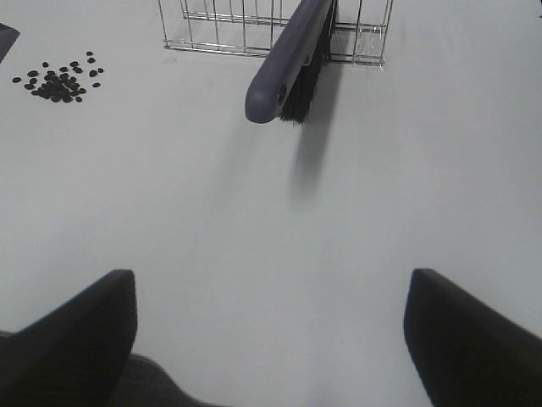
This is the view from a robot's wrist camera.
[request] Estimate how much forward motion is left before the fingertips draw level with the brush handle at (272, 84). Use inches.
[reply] Close to 9.4 in.
